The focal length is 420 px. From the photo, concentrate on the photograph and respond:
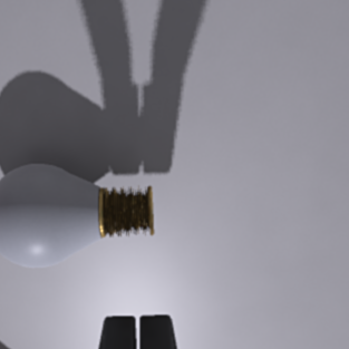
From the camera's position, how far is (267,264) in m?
0.169

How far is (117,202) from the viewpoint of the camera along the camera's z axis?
0.131 metres

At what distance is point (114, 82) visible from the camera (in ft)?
0.439

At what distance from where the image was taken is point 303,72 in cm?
13.8

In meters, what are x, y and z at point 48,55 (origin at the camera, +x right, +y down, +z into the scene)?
(-0.040, -0.038, 0.128)

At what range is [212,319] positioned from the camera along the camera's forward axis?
0.589 ft

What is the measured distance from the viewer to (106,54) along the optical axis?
0.426ft

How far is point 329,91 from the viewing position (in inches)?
5.57

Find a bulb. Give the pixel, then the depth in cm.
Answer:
(58, 214), 12.0 cm

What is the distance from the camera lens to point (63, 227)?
121 millimetres

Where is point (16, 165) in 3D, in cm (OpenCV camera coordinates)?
(-5.6, -0.3, 14.3)
